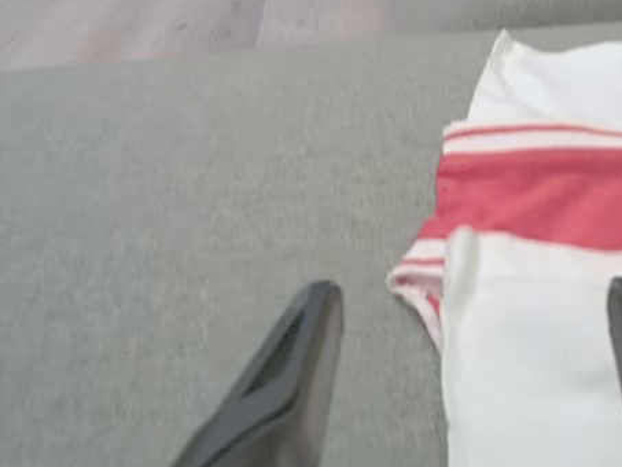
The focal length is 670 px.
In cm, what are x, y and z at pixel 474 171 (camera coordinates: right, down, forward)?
(6.1, -2.4, 24.6)

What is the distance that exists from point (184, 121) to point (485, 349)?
0.650 ft

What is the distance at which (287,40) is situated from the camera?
1282 millimetres

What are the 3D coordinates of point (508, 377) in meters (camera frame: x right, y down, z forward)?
(0.053, 0.039, 0.175)

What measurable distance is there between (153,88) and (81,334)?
176 mm

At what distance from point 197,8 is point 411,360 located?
1350 millimetres

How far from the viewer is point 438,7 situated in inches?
24.35

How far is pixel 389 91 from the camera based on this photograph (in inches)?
12.89

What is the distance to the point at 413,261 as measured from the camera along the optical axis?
0.719 ft

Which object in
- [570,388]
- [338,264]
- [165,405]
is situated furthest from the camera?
[338,264]

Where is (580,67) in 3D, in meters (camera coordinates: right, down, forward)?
(0.126, -0.080, 0.302)

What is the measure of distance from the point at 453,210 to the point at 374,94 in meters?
0.11

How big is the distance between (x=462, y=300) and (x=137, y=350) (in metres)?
0.10

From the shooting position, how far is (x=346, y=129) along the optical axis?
0.985ft

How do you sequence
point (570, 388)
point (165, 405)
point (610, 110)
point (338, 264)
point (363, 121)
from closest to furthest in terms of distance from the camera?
point (570, 388)
point (165, 405)
point (338, 264)
point (610, 110)
point (363, 121)

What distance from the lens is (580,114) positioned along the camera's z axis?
269 mm

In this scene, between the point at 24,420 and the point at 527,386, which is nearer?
the point at 527,386

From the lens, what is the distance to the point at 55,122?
0.35 metres

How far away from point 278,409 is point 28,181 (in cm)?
25.2

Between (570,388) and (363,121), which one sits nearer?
(570,388)

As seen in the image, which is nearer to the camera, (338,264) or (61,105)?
(338,264)

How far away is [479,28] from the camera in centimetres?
56.6

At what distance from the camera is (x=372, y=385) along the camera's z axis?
19.3cm
